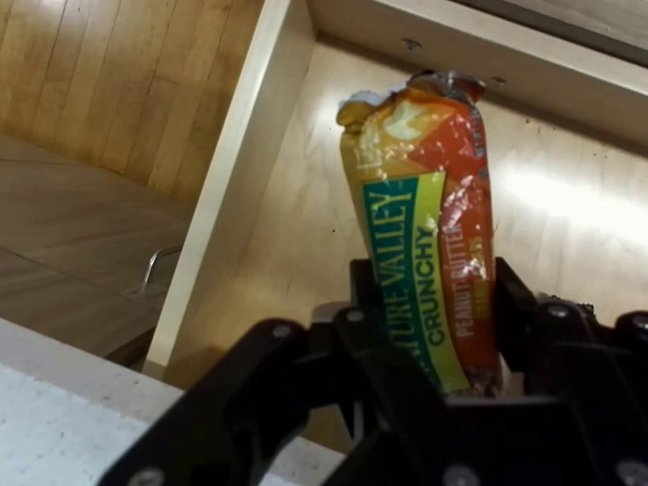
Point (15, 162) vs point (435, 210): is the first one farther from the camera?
Yes.
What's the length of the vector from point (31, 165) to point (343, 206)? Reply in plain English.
Estimated: 0.680 m.
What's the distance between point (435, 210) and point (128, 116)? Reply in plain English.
That's roughly 1.079 m.
